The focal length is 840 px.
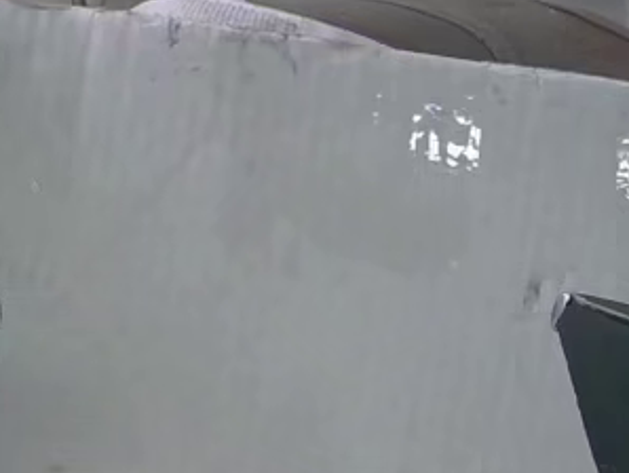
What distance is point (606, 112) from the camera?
0.584 ft

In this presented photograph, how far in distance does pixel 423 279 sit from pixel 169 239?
0.053 metres

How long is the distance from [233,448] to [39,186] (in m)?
0.069

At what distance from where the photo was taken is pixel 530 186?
17.5 centimetres

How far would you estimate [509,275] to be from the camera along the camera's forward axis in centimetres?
17.4

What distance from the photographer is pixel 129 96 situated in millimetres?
173

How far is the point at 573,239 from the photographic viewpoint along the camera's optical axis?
6.89 inches

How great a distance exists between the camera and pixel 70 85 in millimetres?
172

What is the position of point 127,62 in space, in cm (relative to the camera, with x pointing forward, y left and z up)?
(17.3, 4.0, 3.7)

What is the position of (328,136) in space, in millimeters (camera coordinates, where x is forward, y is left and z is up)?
(174, -2, 21)

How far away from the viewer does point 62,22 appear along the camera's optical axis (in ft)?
0.566

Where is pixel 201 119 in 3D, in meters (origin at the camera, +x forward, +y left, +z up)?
(0.173, 0.024, 0.024)

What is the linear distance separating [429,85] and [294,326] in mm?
57

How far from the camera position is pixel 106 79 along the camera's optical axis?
0.567 feet

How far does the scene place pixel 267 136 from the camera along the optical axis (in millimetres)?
174

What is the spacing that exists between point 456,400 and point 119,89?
0.096 metres

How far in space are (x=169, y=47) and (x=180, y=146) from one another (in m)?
0.021
